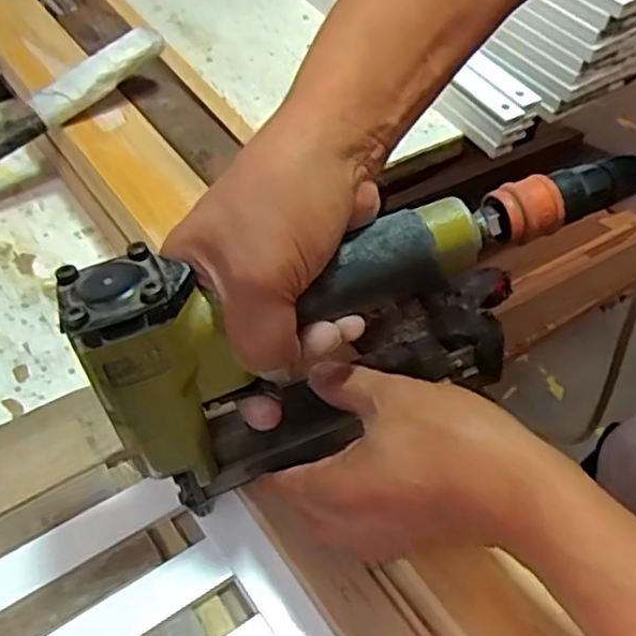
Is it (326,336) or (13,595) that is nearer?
(326,336)

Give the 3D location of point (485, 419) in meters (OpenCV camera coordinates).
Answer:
(0.065, 0.040, 0.277)

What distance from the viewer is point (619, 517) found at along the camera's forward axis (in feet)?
0.838

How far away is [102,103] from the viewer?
1.760 ft

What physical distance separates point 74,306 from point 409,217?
142 millimetres

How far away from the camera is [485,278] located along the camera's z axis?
1304 millimetres

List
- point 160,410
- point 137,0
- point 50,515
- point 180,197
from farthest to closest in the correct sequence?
point 137,0 > point 180,197 > point 50,515 > point 160,410

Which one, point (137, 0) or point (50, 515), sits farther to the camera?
point (137, 0)

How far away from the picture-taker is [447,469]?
26.9cm

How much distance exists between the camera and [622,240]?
1.460 metres

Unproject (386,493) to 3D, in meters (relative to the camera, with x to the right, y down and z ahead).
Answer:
(0.027, 0.069, 0.276)

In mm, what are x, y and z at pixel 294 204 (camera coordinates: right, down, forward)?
(-9, -41, 258)

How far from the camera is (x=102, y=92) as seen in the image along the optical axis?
52.2 cm

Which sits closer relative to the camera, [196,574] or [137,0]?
[196,574]

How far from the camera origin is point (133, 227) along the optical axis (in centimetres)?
47.3

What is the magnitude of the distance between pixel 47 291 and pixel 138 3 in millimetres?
417

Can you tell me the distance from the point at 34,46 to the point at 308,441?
42.6cm

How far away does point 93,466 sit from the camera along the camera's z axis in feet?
1.256

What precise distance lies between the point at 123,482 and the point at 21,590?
72 mm

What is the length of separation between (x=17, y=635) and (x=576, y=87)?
628 mm

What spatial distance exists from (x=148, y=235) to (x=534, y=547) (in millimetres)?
316

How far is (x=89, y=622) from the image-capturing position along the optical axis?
1.084 feet

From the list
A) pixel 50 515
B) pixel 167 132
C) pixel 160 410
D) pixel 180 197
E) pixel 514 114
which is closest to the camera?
pixel 160 410
